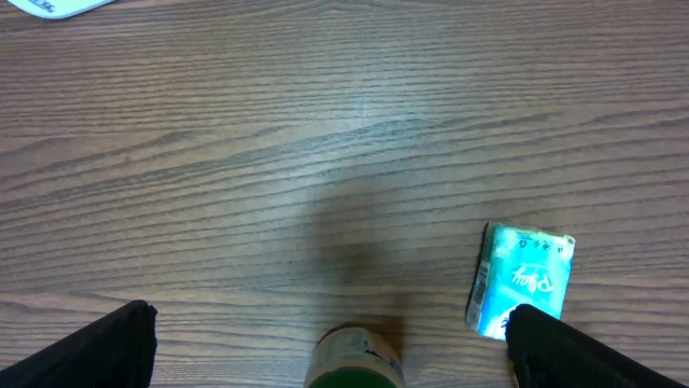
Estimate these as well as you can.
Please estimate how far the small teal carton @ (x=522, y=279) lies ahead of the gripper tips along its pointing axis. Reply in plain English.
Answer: Estimated 10.8 centimetres.
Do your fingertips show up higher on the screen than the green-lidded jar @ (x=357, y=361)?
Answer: Yes.
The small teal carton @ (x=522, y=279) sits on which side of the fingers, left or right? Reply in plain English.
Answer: Right, no doubt.
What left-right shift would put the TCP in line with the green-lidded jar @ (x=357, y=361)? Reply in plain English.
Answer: Roughly 0.9 centimetres right.
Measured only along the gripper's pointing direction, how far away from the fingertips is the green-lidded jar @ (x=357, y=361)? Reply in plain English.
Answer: About 6.8 centimetres.
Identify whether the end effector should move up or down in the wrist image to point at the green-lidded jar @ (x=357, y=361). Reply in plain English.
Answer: Move the hand down.
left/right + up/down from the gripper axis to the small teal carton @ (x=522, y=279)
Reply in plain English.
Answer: You'd move 11.5 centimetres right and 7.2 centimetres down.
